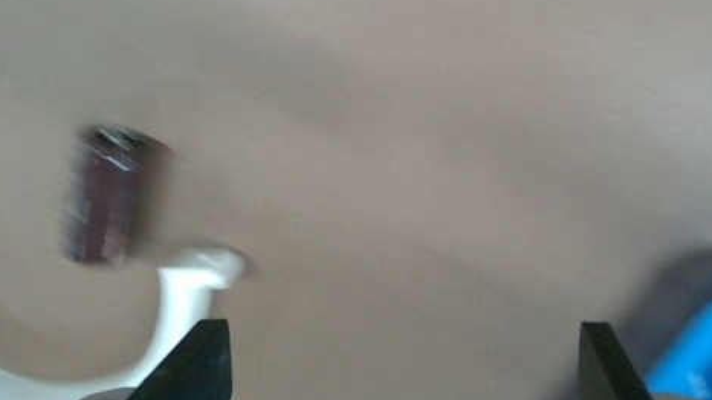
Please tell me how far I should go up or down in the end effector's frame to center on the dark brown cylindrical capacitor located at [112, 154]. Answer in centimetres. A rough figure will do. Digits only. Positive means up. 4
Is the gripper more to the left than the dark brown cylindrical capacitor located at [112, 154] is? no
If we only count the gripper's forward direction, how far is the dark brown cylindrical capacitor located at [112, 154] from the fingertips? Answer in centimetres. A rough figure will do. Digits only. 11
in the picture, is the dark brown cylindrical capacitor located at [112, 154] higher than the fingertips yes
